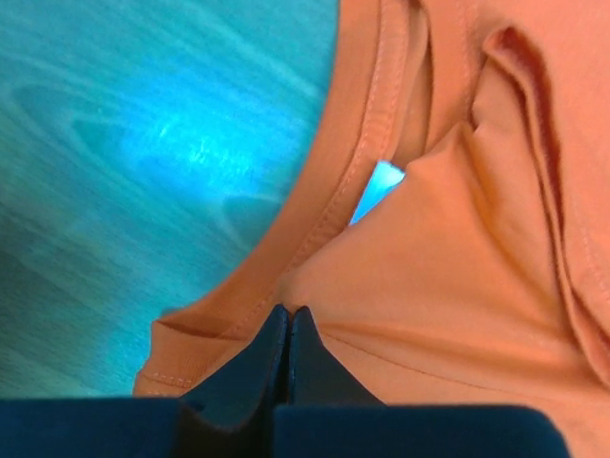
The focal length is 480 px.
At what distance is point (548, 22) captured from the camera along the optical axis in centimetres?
19.4

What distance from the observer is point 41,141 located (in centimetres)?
18.2

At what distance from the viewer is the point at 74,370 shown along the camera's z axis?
187mm

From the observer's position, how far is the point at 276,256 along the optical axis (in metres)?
0.187

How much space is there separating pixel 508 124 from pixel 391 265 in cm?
6.8

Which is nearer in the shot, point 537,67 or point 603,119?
point 537,67

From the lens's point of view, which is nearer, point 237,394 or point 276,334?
point 237,394

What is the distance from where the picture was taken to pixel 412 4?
7.31 inches

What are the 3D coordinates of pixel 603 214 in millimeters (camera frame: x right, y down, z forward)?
(120, -6, 191)

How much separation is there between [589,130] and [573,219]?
0.044 m

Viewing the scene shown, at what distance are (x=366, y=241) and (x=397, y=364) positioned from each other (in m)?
0.051

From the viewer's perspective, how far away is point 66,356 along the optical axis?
0.613 feet

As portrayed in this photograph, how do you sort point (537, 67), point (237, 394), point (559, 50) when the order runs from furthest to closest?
point (559, 50)
point (537, 67)
point (237, 394)

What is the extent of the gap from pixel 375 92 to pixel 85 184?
0.115 meters

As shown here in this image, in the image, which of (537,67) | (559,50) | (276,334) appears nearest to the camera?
(276,334)

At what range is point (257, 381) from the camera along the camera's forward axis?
87mm

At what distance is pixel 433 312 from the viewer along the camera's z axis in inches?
7.33

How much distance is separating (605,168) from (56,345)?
0.234 meters

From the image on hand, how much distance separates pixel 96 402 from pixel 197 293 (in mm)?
159

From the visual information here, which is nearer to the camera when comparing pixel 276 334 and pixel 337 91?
pixel 276 334

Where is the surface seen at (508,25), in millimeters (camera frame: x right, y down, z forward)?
(73, -73, 175)

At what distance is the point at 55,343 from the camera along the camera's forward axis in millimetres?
186

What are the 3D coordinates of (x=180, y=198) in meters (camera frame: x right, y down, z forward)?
(-0.048, -0.011, 0.187)
